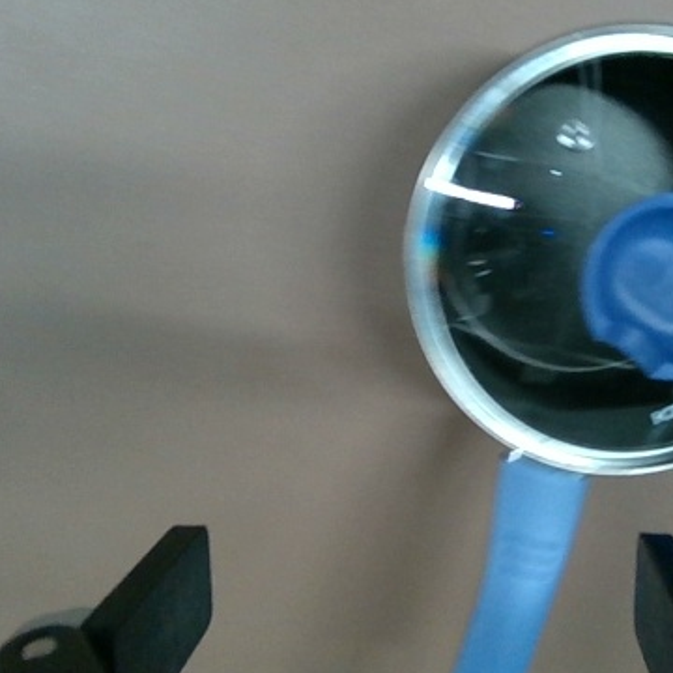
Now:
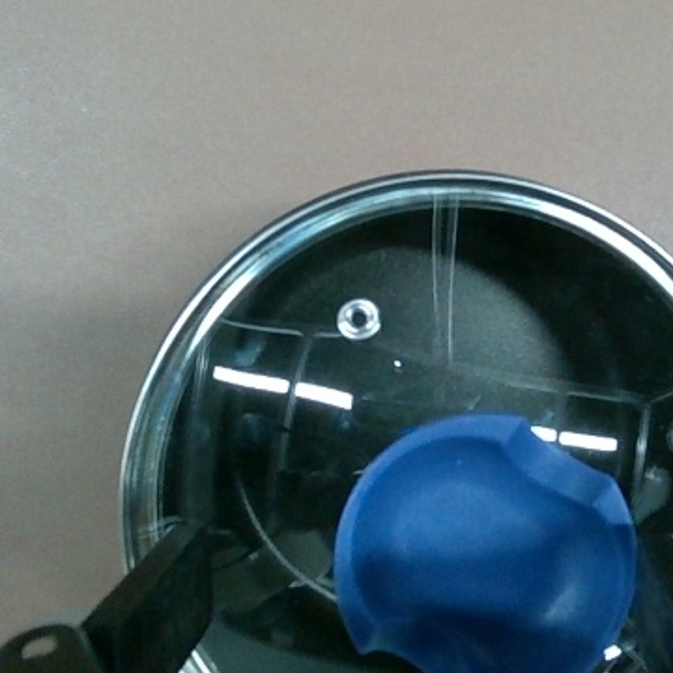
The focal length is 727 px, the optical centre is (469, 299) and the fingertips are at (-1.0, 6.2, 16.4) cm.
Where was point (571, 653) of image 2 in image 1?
out of view
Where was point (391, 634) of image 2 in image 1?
[611, 330]
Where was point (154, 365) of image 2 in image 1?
[423, 175]
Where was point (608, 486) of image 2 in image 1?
out of view
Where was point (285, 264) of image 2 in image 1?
[518, 97]
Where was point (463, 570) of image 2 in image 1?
[661, 296]
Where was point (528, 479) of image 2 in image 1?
out of view
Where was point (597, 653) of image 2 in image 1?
out of view
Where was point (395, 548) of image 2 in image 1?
[617, 279]
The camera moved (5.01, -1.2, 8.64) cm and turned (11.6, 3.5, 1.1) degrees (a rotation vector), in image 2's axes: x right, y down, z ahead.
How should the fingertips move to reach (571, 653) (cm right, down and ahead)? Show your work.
In image 1: out of view, so can't triangulate
Estimated depth ≈ 14.7 cm
Right of the camera = (x - centre x) × depth / focal length = (571 - 469) × 14.7 / 727 = 2.1 cm
Down from the camera = (y - centre y) × depth / focal length = (653 - 299) × 14.7 / 727 = 7.2 cm
From the fingertips = (right, down, depth) - fingertips = (2.1, 7.2, 14.7) - (-1.0, 6.2, 16.4) = (3.1, 1.0, -1.7) cm
If I closed now, would that point be between the fingertips? maybe
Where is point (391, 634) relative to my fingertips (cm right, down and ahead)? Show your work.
In image 1: (611, 330)
Lens distortion: small
Without the rotation = (611, 330) rotated by (-11.6, -3.5, -1.1) degrees = (571, 477)
Disparity in x = 571 - 391 = 180 px
Pixels from centre = 571 - 469 = 102 px
Depth = (focal length × move right - pixels from centre × move ahead) / disparity = (727 × 5.01 - 102 × 8.64) / 180 = (3642.27 - 881.28) / 180 = 2760.99 / 180 = 15.3 cm
Right of the camera = (x - centre x) × depth / focal length = (391 - 469) × 15.3 / 727 = -1.6 cm
Down from the camera = (y - centre y) × depth / focal length = (634 - 299) × 15.3 / 727 = 7.1 cm
From the fingertips = (right, down, depth) - fingertips = (-1.6, 7.1, 15.3) - (-1.0, 6.2, 16.4) = (-0.6, 0.9, -1.1) cm
If I closed now, would that point be between the fingertips? yes
